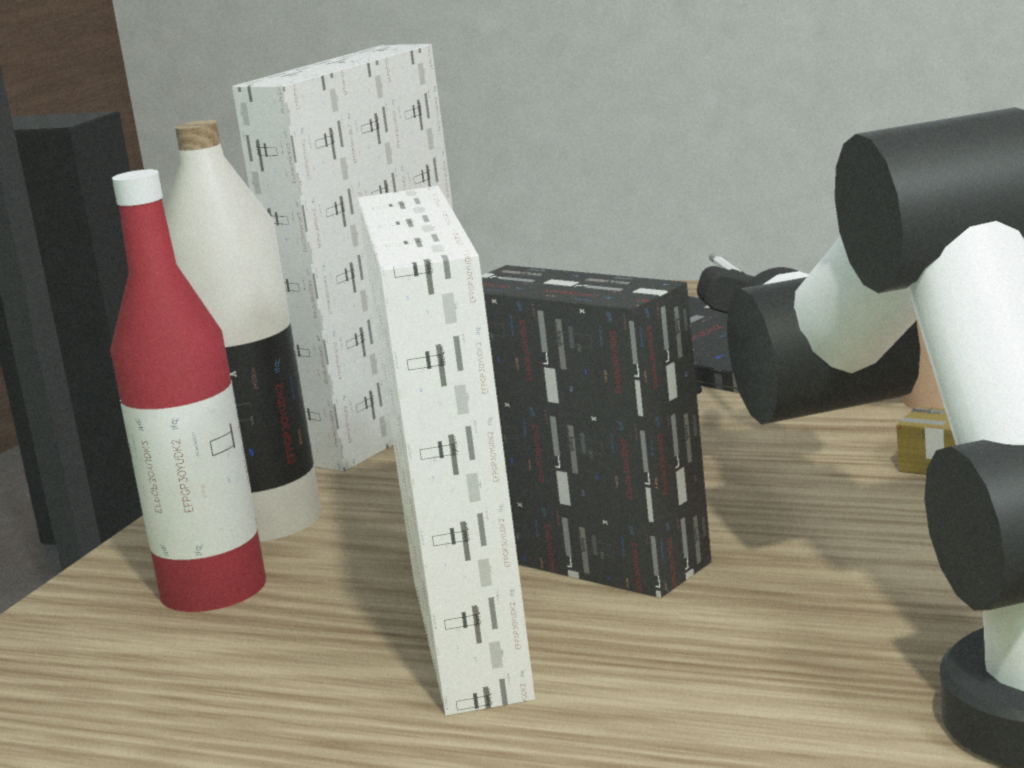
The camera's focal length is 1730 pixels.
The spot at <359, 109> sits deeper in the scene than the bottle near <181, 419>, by 0.8 feet.
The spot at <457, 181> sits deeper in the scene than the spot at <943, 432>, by 9.6 feet.
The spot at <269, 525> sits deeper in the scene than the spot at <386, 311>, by 1.2 feet.
